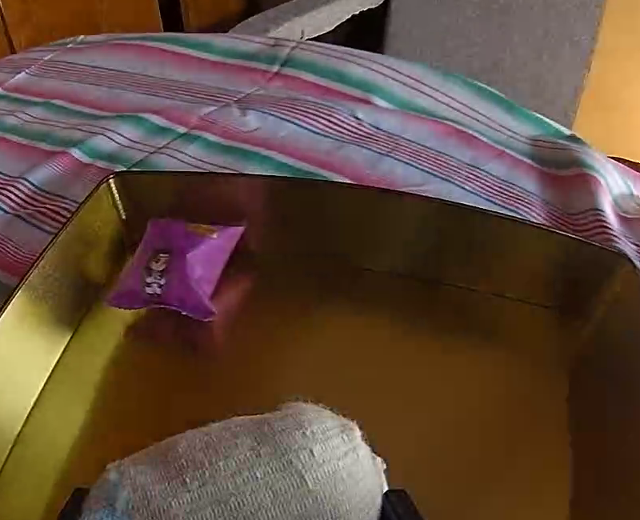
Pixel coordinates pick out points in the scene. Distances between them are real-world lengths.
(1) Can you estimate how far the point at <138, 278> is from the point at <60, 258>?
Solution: 0.040 metres
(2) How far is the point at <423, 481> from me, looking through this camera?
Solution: 0.184 metres
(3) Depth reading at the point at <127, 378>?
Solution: 0.212 metres
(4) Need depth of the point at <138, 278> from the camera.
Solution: 0.226 metres
